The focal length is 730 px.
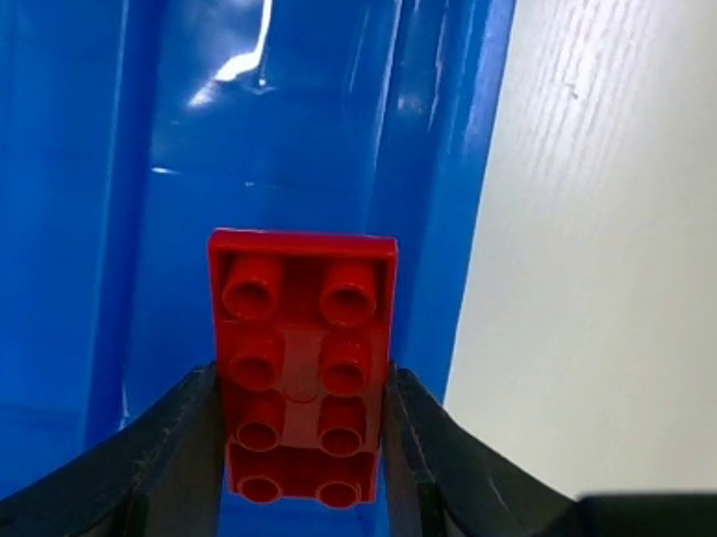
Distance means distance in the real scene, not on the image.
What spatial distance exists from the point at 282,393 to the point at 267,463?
1.8cm

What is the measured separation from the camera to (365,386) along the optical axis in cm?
13.0

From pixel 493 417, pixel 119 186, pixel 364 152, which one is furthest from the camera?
pixel 493 417

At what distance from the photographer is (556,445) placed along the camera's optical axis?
28.2 centimetres

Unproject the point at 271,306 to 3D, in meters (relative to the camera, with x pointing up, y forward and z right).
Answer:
(-0.006, 0.122, -0.015)

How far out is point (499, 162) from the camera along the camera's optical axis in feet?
0.86

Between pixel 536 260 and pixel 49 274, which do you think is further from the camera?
pixel 536 260

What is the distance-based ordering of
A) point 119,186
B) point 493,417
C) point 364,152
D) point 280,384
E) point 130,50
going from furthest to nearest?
1. point 493,417
2. point 364,152
3. point 119,186
4. point 130,50
5. point 280,384

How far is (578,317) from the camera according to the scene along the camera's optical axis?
276 millimetres

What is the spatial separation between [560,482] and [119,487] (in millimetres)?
235

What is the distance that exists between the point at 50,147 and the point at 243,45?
0.236 feet

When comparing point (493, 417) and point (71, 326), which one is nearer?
point (71, 326)

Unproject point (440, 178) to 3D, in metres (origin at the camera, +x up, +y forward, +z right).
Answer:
(0.022, 0.181, 0.020)

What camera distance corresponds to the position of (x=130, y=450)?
0.10 meters

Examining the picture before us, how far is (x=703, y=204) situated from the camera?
0.907 ft

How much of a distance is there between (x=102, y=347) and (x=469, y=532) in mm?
189

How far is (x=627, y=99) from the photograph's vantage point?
266 millimetres

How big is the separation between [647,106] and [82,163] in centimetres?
20.0

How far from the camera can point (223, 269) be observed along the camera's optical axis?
126 millimetres

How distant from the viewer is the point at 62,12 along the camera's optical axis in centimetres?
23.2

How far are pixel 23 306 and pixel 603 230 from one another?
0.21 metres

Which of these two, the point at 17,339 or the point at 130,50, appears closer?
the point at 130,50

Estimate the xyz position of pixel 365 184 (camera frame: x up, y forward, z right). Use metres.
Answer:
(0.029, 0.255, 0.002)
